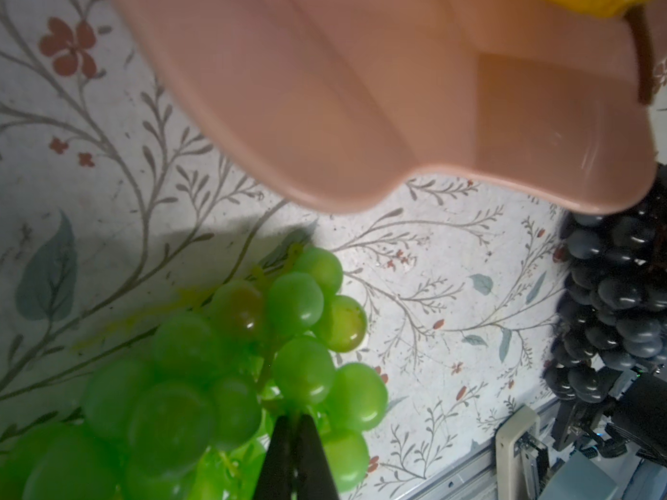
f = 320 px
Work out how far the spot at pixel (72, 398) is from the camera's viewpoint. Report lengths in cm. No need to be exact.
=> 10 centimeters
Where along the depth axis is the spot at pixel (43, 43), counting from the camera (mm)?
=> 69 millimeters
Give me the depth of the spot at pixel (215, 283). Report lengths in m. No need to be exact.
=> 0.11 meters
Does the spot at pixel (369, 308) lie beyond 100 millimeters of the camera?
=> yes
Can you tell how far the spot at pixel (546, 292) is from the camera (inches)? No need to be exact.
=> 10 inches
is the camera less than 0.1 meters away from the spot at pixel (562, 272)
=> no
